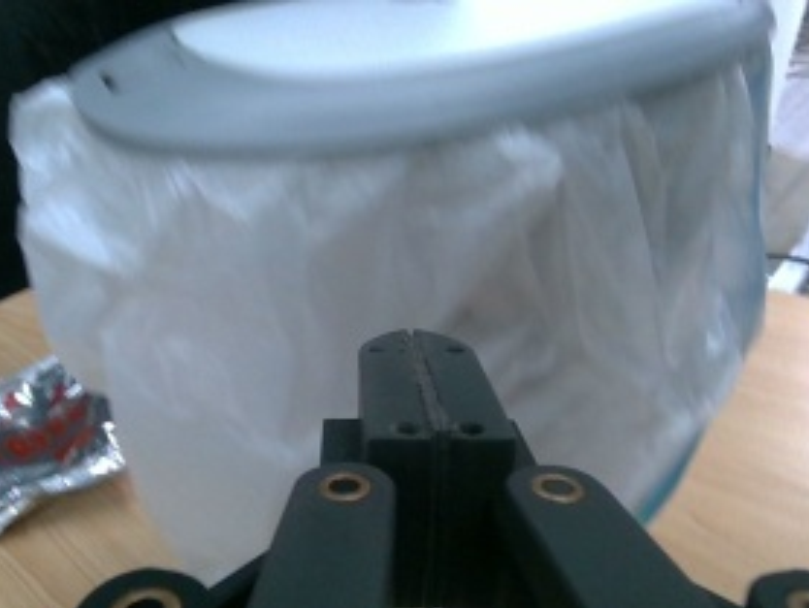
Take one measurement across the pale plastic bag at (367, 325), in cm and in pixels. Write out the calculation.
Physical size ≈ 22.2 cm
Edges: (48, 331), (758, 319)
Size in the image = √((758 − 48)² + (331 − 319)²) = 710 px
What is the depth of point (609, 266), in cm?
16.4
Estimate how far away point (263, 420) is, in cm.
16.9
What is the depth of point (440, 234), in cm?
14.4
